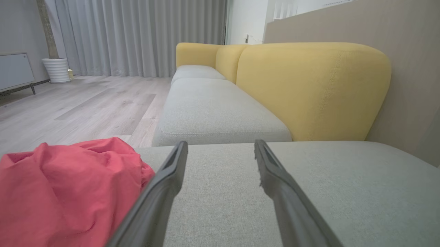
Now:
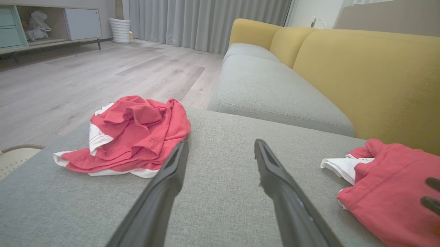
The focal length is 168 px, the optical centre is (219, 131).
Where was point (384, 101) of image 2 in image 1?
[305, 103]
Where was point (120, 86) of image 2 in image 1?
[60, 132]
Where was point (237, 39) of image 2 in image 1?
[182, 62]
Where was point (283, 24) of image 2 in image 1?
[223, 42]
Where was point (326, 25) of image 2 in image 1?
[257, 40]
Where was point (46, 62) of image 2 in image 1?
out of view
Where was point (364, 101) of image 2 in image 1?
[292, 105]
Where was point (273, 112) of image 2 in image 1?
[214, 133]
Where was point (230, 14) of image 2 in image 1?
[172, 38]
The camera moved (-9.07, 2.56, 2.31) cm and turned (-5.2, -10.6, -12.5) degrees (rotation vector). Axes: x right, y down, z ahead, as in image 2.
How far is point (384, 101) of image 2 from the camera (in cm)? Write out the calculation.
Same point in image 1: (305, 103)
Lens distortion: too large to triangulate
Depth by eye ≈ 56.2 cm
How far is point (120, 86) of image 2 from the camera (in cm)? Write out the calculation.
Same point in image 1: (60, 132)
Lens distortion: too large to triangulate
Depth by eye ≈ 134.0 cm
